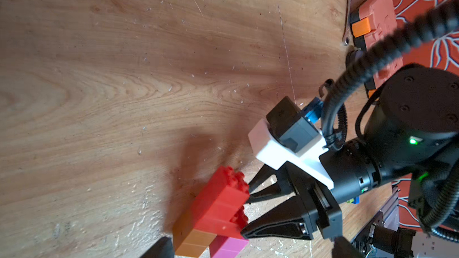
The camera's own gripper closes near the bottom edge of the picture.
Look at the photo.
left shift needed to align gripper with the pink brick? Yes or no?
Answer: yes
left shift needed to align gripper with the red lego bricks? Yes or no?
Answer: yes
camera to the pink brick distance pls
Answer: I'd say 22.3 centimeters.
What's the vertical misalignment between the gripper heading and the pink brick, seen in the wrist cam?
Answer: Shift 12.0 centimeters down to line up.
